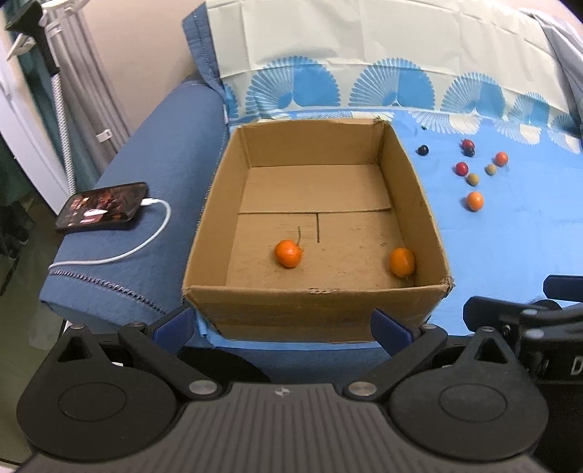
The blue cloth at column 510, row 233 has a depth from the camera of 0.39 m.
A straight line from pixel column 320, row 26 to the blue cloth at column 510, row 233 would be 0.67 m long.
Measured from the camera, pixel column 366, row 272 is 0.37 m away.
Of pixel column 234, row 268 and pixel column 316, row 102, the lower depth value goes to pixel column 234, row 268.
